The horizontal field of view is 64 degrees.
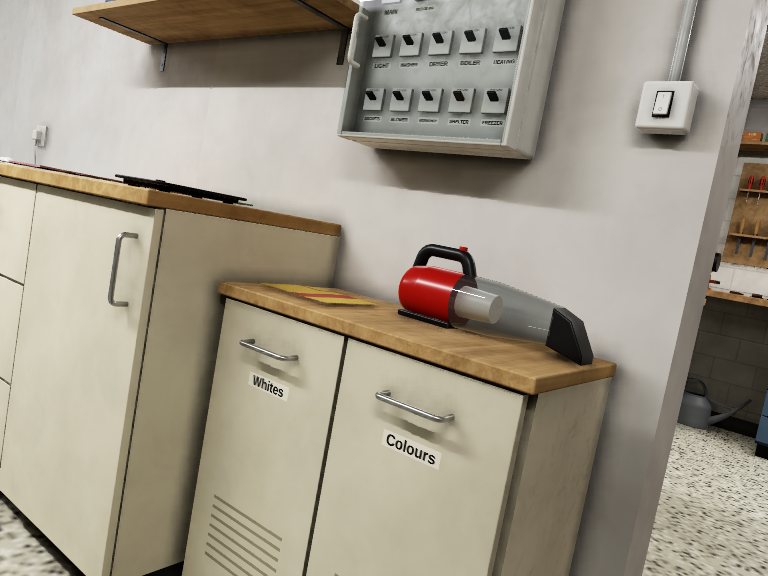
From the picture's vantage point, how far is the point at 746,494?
2.762 m

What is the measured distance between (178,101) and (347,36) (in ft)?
2.333

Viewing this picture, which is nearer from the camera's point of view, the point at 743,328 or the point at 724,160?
the point at 724,160

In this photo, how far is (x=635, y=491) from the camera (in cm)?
106.4

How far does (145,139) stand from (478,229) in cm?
132.3

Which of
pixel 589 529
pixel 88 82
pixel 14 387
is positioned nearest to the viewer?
pixel 589 529

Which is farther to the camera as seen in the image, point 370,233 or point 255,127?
point 255,127

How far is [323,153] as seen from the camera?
1553 mm

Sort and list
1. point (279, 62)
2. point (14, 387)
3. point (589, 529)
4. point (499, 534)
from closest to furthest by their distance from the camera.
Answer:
point (499, 534), point (589, 529), point (14, 387), point (279, 62)

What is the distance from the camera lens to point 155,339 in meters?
1.161

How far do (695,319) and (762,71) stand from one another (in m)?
3.159

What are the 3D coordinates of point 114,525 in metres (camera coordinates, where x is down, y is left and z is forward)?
(0.454, 0.515, 1.173)

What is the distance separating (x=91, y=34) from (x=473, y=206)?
72.10 inches

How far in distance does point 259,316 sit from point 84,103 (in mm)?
1650

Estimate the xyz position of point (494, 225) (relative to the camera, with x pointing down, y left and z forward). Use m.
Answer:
(-0.127, -0.225, 1.251)

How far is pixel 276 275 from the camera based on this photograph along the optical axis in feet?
4.487

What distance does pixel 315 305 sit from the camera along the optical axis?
44.36 inches

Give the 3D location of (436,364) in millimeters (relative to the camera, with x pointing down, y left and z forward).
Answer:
(117, -80, 937)

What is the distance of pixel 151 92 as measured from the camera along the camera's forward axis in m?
2.048

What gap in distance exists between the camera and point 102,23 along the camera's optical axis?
190.1cm

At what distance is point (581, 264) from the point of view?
113.8cm

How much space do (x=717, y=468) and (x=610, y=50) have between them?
8.858ft

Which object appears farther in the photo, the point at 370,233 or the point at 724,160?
the point at 370,233
